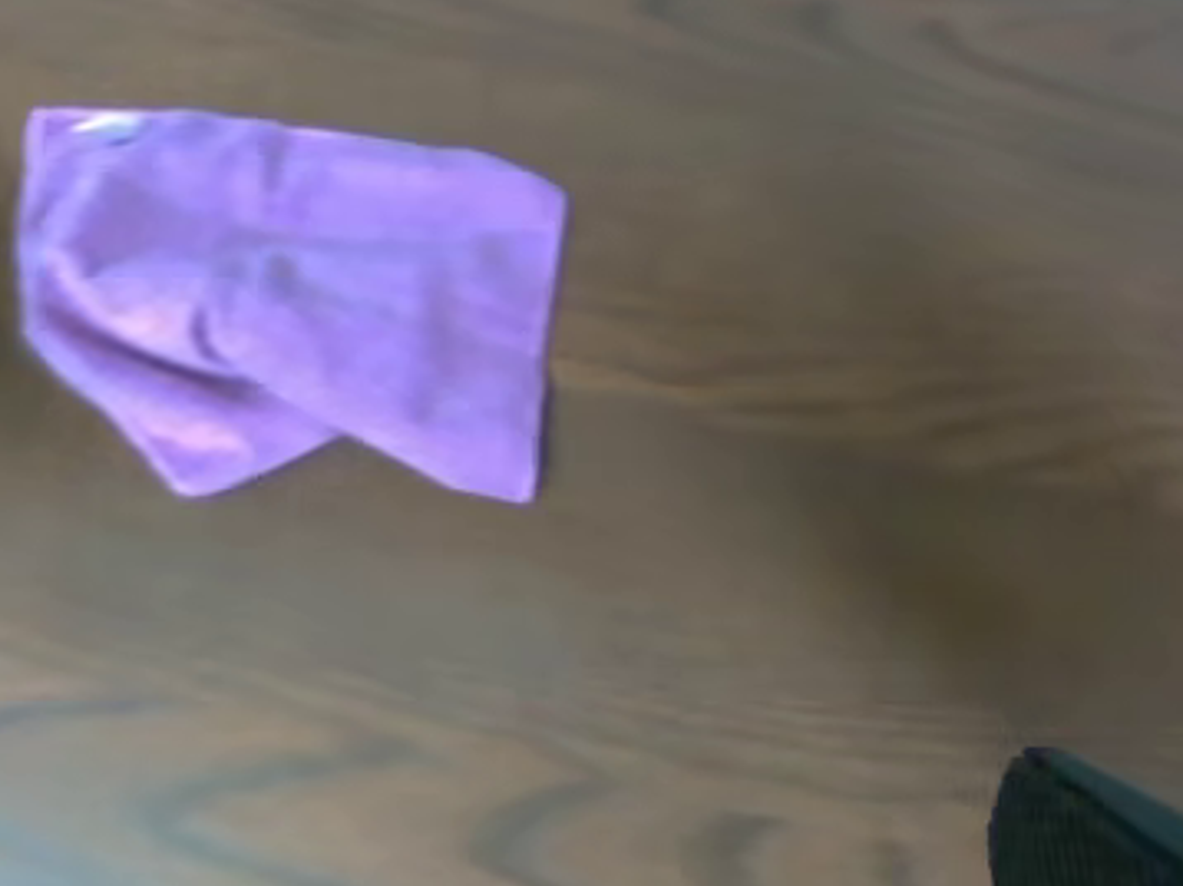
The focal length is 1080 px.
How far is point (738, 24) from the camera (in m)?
0.617
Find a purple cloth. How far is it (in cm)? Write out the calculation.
Pixel: (289, 279)
Edges: (21, 286), (547, 340)
Size in pixels = √((547 - 21)² + (340 - 286)²) = 529 px
Physical size ≈ 25.0 cm
Distance from the camera = focal length · physical size / size in pixels = 1080 · 25.0 / 529 = 51.0 cm
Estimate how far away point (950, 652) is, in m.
0.483
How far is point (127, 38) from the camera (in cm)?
58.9
